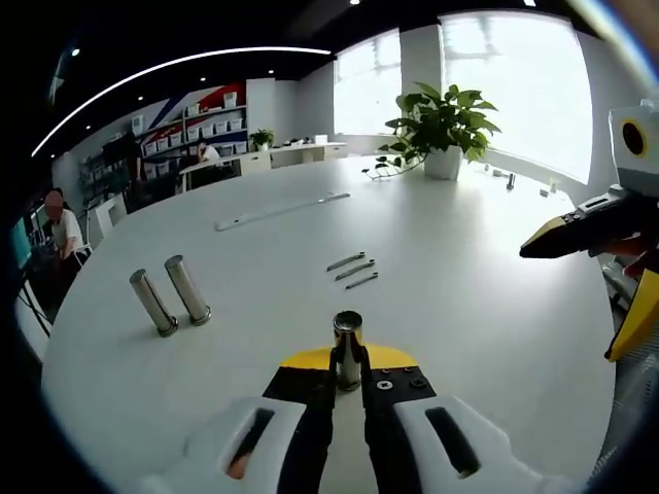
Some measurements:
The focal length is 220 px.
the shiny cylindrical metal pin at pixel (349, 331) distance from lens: 9.6 centimeters.
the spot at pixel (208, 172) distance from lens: 306.7 centimeters.
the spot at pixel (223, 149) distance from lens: 389.7 centimeters.
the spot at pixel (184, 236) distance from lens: 33.3 centimeters.
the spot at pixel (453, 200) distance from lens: 47.3 centimeters.
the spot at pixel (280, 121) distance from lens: 457.7 centimeters.
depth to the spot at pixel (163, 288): 20.3 centimeters.
